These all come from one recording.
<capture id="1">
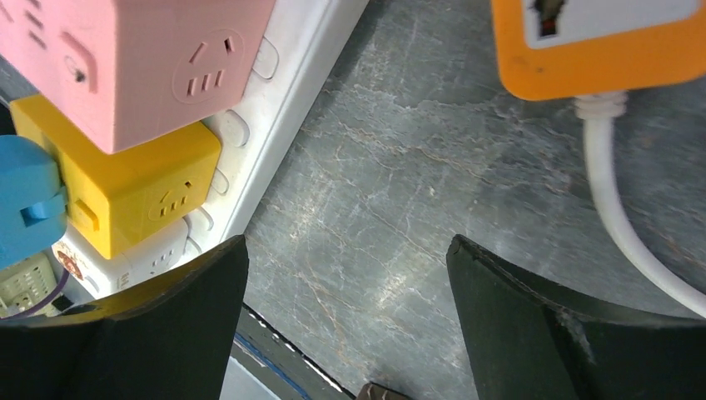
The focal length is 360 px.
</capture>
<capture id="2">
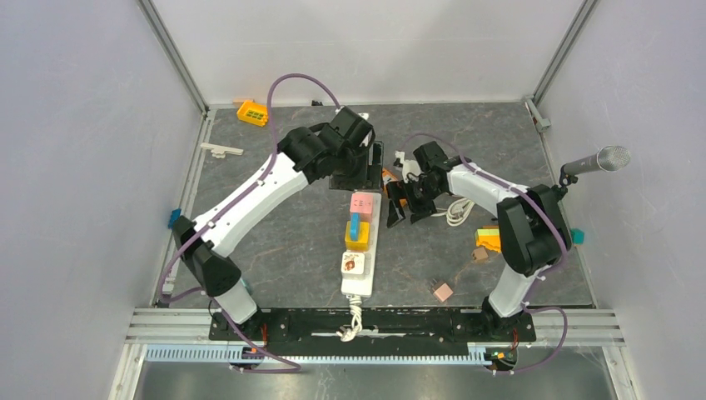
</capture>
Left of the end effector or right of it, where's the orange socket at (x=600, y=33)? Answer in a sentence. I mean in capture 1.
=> The lateral correction needed for the orange socket at (x=600, y=33) is to the right.
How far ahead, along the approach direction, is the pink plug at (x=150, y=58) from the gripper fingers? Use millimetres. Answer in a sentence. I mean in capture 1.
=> Measured along the approach axis, the fingertips are short of the pink plug at (x=150, y=58) by 11 mm.
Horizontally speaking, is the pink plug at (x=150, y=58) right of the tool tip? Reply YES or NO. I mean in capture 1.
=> NO
